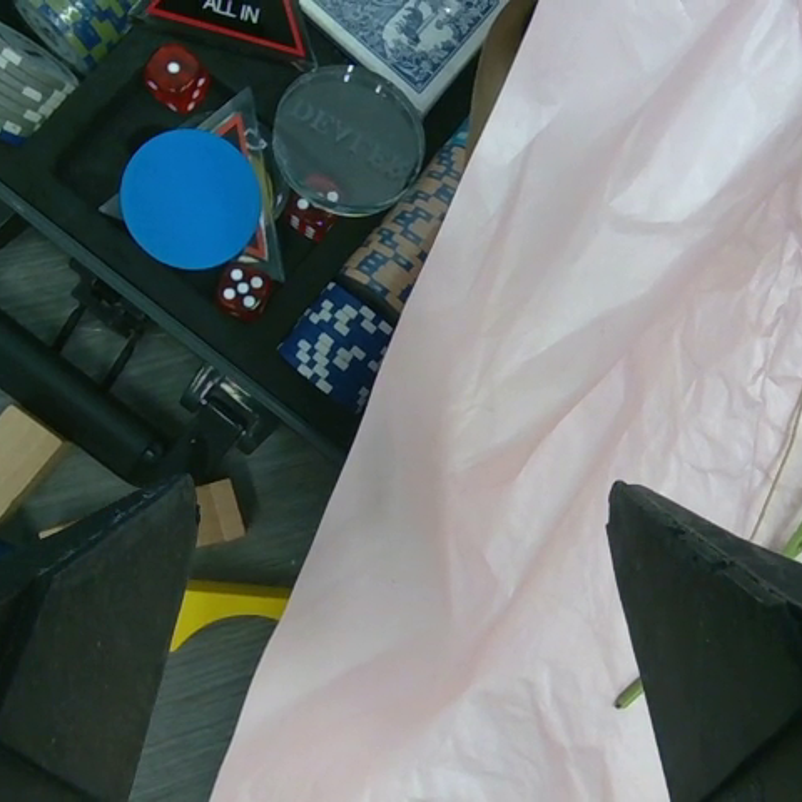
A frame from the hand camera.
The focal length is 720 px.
Sweeping sideways from the photo's centre, which direction gets you to the edge without ever passing the wooden block at (x=15, y=451), right or left? Answer: Right
Turning the image 90 degrees clockwise, in which half would the wooden block at (x=15, y=451) land, top or bottom? Answer: Top
Would you need to add to the blue disc at (x=189, y=196)'s x-coordinate to reach the centre's x? Answer: Yes
